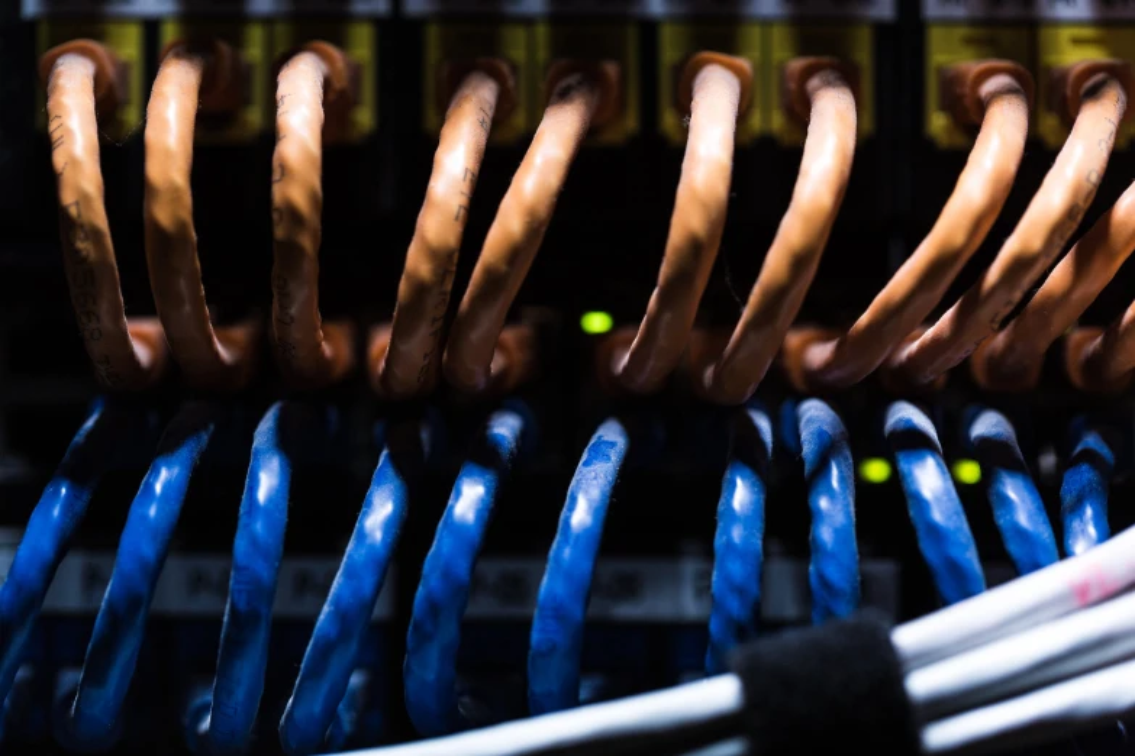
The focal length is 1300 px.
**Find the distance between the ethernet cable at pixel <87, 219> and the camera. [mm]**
166 mm

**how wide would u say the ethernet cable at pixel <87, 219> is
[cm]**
0.6 cm

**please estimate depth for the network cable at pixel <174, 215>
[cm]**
16.5 cm

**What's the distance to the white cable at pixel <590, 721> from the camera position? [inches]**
6.2 in

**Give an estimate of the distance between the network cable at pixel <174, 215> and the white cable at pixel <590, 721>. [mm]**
82 mm

